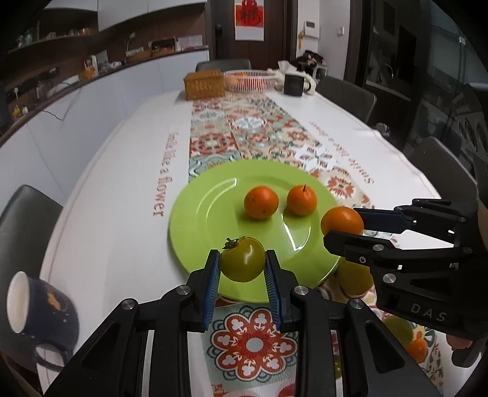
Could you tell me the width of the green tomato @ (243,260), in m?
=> 0.026 m wide.
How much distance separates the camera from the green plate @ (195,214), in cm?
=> Roughly 23.4 cm from the viewpoint.
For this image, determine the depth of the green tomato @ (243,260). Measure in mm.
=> The depth is 101 mm.
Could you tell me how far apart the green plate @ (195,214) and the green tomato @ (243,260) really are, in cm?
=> 14.8 cm or so.
